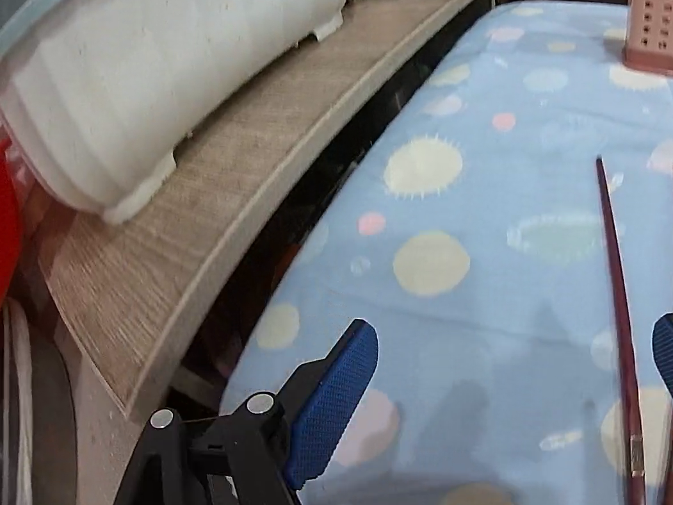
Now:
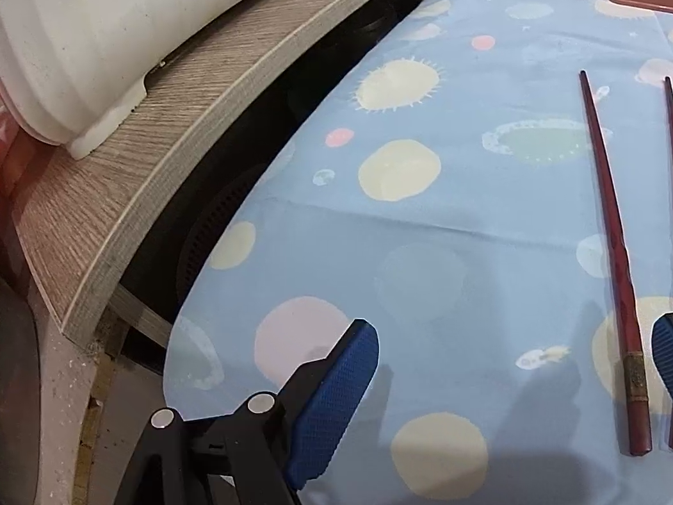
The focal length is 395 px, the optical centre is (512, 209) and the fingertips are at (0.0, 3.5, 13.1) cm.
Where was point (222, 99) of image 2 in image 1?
[260, 196]
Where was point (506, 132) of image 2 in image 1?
[528, 227]
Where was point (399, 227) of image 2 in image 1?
[433, 321]
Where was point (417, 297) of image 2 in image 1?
[451, 386]
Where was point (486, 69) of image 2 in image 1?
[508, 153]
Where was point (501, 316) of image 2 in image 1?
[525, 405]
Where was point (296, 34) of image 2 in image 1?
[324, 122]
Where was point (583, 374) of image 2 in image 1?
[593, 455]
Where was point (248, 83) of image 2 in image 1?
[283, 178]
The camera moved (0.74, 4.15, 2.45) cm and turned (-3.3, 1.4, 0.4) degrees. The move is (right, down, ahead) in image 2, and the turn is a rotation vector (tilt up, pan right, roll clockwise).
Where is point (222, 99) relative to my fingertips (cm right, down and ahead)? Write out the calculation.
In image 1: (260, 196)
Lens distortion: too large to triangulate
Depth by eye ≈ 16.6 cm
Right of the camera ≈ -15.8 cm
Down from the camera ≈ -6.0 cm
Offset = (right, down, depth) - fingertips = (-15.8, -6.0, 16.6) - (0.0, 3.5, 13.1) = (-15.8, -9.5, 3.5) cm
Between the fingers? no
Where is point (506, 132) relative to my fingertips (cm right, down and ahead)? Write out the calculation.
In image 1: (528, 227)
Lens distortion: small
Corrected for the turn = (528, 227) rotated by (3.3, -1.4, -0.4) degrees = (518, 204)
Shift in y = 204 - 132 = 72 px
Pixels from centre = 204 - 209 = -5 px
Depth = (focal length · move down - pixels from centre · move ahead) / shift = (395 · 4.15 - (-5) · 2.45) / 72 = (1639.25 - (-12.25)) / 72 = 1651.5 / 72 = 22.9 cm
Right of the camera = (x - centre x) · depth / focal length = (506 - 512) · 22.9 / 395 = -0.3 cm
Down from the camera = (y - centre y) · depth / focal length = (132 - 209) · 22.9 / 395 = -4.5 cm
Offset = (right, down, depth) - fingertips = (-0.3, -4.5, 22.9) - (0.0, 3.5, 13.1) = (-0.3, -8.0, 9.8) cm
Between the fingers? no
